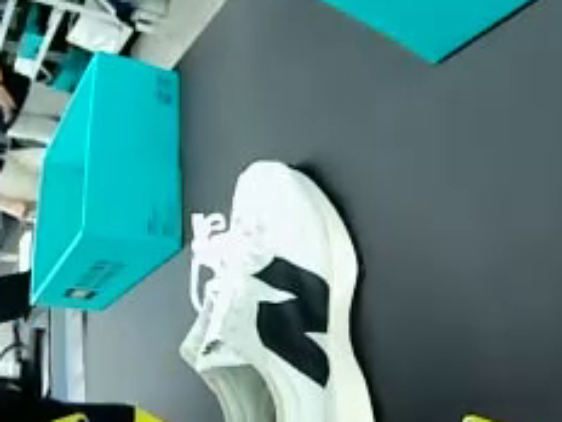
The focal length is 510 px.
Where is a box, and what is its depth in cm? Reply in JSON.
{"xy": [107, 231], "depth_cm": 61.8}
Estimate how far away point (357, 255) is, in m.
0.413
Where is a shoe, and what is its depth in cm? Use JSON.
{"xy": [270, 345], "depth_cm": 35.6}
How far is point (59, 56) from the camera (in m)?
3.620
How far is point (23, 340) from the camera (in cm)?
173.0
